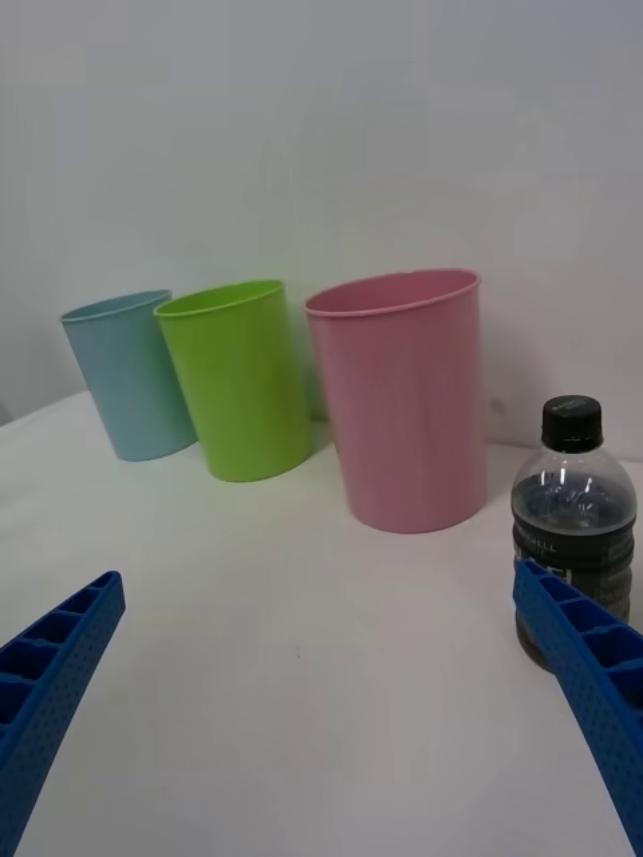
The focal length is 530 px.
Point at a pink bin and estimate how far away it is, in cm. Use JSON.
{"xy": [401, 403], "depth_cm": 44.6}
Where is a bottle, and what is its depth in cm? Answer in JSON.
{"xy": [574, 514], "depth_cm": 29.0}
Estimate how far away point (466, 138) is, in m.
0.51
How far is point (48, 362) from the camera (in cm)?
114.9
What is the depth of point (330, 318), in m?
0.43
